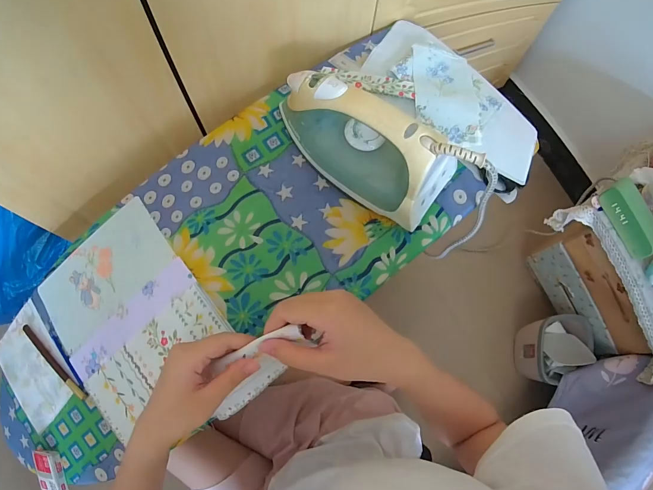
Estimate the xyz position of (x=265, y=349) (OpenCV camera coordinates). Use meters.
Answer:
(-0.050, 0.083, 0.283)

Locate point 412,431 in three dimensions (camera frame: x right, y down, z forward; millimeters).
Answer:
(125, 277, 483)

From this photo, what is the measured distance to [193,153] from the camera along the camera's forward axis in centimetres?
45.6

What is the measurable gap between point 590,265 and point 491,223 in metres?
0.364

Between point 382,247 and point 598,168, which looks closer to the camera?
point 382,247

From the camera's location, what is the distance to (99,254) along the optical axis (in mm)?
409

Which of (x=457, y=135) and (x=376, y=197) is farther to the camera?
(x=457, y=135)

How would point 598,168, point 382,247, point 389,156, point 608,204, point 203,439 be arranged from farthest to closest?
point 598,168, point 608,204, point 203,439, point 382,247, point 389,156

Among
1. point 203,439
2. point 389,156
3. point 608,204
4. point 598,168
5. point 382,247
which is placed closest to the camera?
point 389,156

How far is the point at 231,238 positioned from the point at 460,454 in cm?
37.5

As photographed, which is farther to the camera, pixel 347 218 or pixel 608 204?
pixel 608 204

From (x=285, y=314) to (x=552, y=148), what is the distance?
1.081 meters

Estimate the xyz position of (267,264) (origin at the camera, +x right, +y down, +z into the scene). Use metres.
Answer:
(-0.068, 0.022, 0.420)

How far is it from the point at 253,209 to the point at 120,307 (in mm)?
206

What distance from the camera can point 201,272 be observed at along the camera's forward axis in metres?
0.413

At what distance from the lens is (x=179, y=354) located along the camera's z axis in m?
0.267

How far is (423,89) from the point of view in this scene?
45.5 centimetres

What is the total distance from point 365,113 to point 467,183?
0.585ft

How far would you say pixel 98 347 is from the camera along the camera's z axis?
375 millimetres

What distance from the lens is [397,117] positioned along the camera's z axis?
33.9 centimetres

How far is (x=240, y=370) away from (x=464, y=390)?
22.7 centimetres

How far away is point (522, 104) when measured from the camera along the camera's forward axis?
0.992 metres

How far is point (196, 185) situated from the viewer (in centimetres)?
44.2
